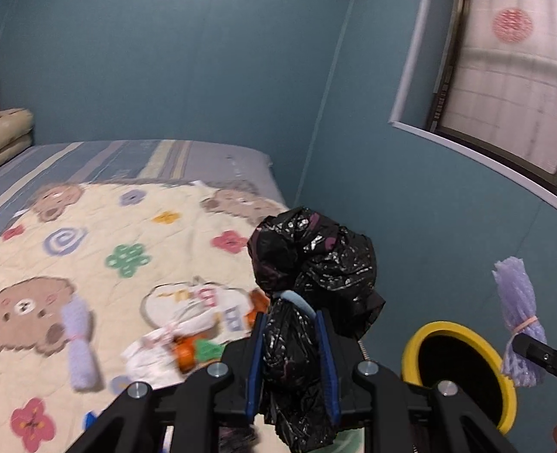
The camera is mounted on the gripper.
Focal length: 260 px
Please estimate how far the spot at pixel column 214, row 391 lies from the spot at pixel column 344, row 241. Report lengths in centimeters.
9.1 centimeters.
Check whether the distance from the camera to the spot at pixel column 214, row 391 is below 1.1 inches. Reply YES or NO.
NO.
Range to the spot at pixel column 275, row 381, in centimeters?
9.7 centimeters.
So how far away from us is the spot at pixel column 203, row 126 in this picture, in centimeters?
155.8 centimeters.
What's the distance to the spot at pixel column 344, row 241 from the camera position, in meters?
0.128 meters.
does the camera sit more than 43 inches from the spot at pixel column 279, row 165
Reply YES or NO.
YES.
